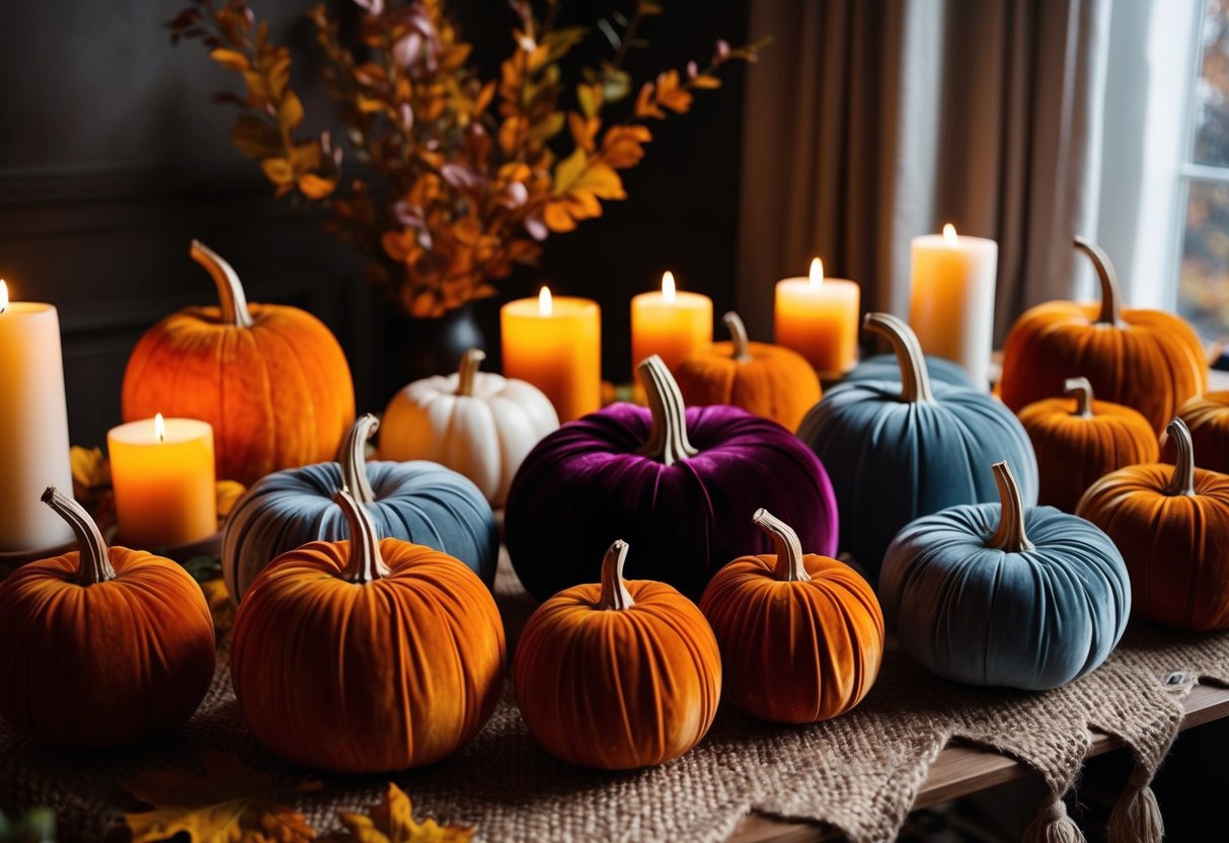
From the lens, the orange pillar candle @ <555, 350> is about 1.6 m away.
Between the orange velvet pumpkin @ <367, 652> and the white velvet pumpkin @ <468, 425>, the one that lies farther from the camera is the white velvet pumpkin.
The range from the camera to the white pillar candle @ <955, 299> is 1.6 m.
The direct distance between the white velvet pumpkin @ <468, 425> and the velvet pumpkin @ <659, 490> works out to 0.3 m.
